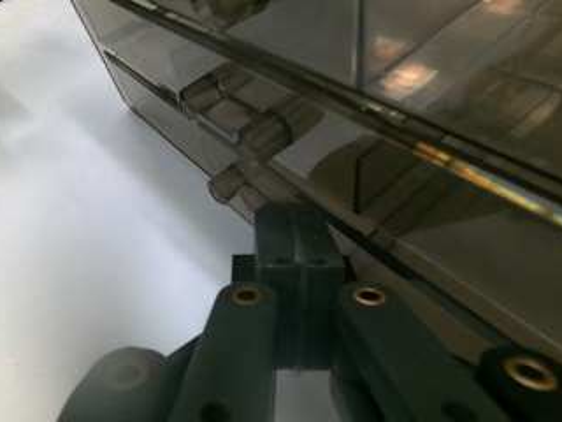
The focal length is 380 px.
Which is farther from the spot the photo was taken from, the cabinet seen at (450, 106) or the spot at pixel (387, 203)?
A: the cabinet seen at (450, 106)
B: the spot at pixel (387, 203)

B

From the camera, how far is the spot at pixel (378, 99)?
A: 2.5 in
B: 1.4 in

A

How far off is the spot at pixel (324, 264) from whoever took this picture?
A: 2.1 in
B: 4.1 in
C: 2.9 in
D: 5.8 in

C

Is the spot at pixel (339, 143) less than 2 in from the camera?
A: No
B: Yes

A

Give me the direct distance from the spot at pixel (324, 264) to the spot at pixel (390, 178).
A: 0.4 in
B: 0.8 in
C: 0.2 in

B

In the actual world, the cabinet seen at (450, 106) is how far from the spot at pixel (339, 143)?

1.0 in

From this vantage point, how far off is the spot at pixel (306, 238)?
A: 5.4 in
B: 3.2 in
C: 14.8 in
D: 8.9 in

B

